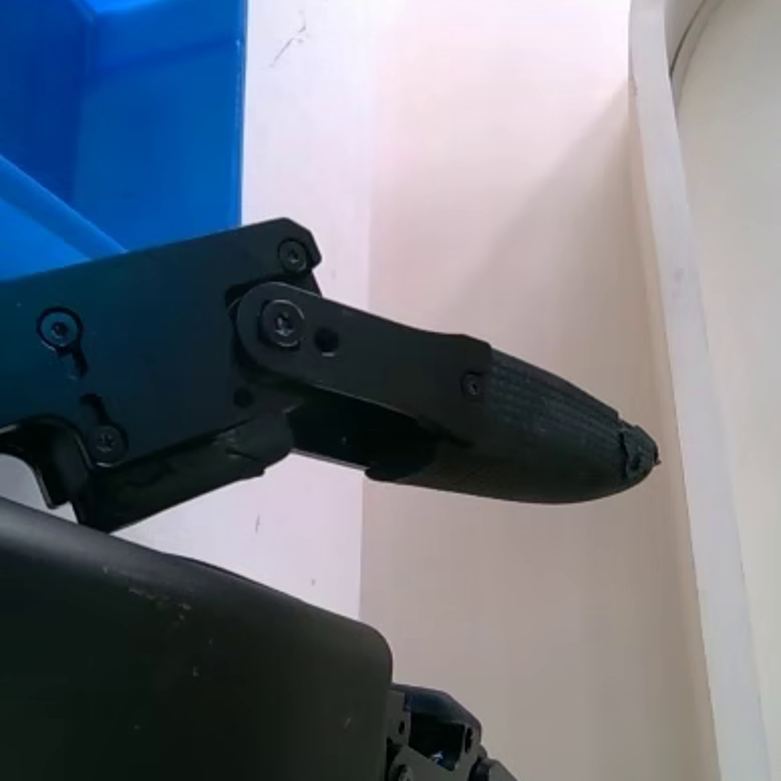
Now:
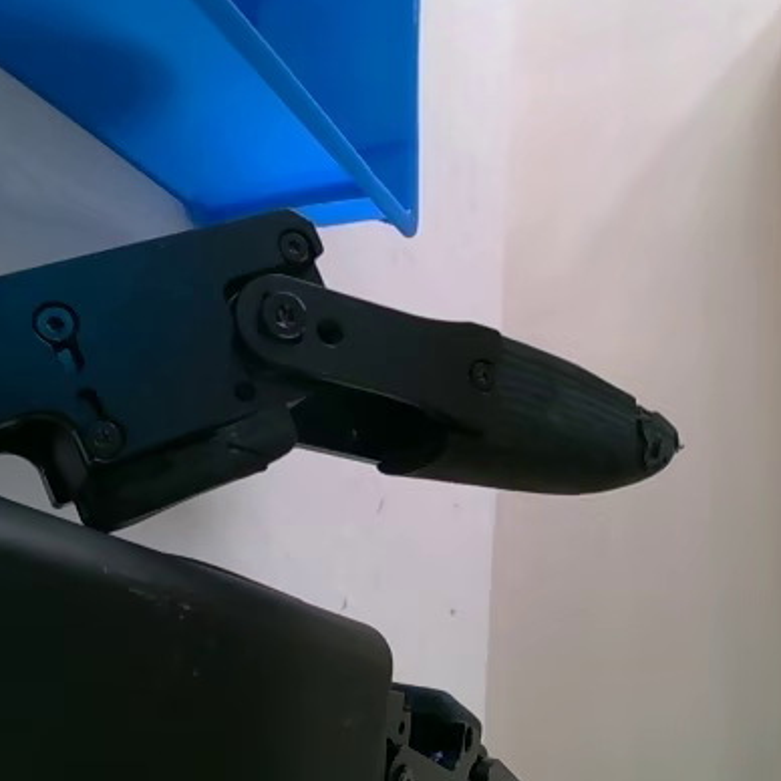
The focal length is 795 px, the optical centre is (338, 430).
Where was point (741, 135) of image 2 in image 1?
[594, 199]
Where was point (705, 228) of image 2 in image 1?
[563, 287]
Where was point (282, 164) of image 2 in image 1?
hidden
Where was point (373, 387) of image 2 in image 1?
on the gripper
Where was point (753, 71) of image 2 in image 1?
[603, 139]
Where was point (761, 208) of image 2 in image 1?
[613, 269]
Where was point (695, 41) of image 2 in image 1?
[550, 108]
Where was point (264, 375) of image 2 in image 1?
on the gripper
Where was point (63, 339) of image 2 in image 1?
on the gripper
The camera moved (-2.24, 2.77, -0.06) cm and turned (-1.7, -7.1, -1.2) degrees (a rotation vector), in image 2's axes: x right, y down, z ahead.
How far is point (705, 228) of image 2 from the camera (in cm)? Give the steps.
Match in image 1: (563, 287)
Lens distortion: small
With the camera's turn undone = (563, 287) rotated by (1.7, 7.1, 1.2) degrees = (679, 262)
Shift in y = 262 - 228 = 34 px
Pixels from centre = 262 - 430 = -168 px
Depth = (focal length * move down - pixels from centre * move ahead) / shift = (795 * 2.77 - (-168) * (-0.06)) / 34 = (2202.15 - 10.08) / 34 = 2192.07 / 34 = 64.5 cm
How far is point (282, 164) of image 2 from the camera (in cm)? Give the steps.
Match in image 1: hidden, so can't triangulate
Depth ~ 25.1 cm
